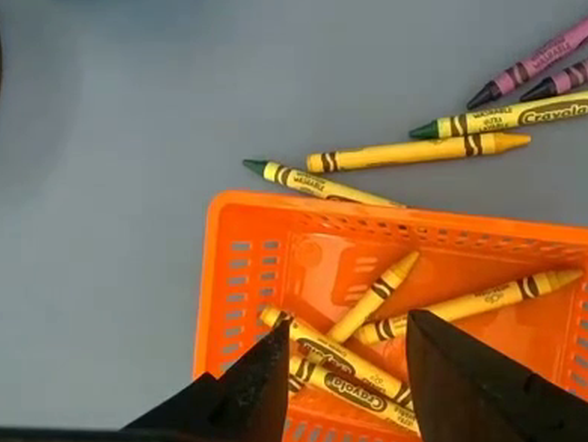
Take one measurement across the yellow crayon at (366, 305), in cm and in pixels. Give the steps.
True size ≈ 5.2 cm
Opposite edges: (335, 340), (415, 252)
Apparent size = √((415 − 335)² + (340 − 252)²) = 119 px
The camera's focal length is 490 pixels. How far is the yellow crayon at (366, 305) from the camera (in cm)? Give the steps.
Distance = focal length × true size / apparent size = 490 × 5.2 / 119 = 21.4 cm
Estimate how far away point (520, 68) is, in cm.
19.3
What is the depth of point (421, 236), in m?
0.188
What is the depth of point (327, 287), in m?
0.226
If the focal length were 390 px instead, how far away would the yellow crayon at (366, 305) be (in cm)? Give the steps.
Distance = focal length × true size / apparent size = 390 × 5.2 / 119 = 17.0 cm
